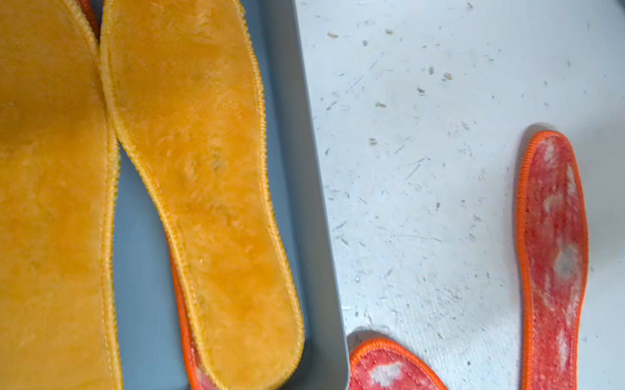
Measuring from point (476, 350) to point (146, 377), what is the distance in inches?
9.04

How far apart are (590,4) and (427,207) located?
233mm

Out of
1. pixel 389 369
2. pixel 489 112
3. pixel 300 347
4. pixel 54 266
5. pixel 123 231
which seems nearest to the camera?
pixel 54 266

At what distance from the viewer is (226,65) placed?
0.759 ft

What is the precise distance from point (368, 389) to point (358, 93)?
0.599ft

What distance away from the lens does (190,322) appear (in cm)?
23.1

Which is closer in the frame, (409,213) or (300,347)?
(300,347)

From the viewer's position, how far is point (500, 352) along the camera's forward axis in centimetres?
32.5

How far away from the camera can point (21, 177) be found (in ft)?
0.659

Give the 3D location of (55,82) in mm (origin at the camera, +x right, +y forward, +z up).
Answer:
(-121, 203, 49)

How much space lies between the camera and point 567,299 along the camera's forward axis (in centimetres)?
33.8

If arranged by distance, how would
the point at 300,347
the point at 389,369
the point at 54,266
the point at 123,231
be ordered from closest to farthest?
the point at 54,266 < the point at 123,231 < the point at 300,347 < the point at 389,369

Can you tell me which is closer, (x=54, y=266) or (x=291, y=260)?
(x=54, y=266)

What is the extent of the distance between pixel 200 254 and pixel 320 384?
0.332ft

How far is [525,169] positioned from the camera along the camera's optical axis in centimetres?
32.4

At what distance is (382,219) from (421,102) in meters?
0.083

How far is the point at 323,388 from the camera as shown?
0.814ft

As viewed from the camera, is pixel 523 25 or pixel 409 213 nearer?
pixel 409 213

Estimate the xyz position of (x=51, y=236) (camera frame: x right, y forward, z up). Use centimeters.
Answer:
(-12.4, 20.6, -1.9)

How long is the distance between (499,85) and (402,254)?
147mm

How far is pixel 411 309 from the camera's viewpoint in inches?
11.74

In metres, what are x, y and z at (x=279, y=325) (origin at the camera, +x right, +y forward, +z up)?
(-0.019, 0.248, -0.071)

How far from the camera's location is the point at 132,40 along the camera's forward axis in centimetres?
21.5
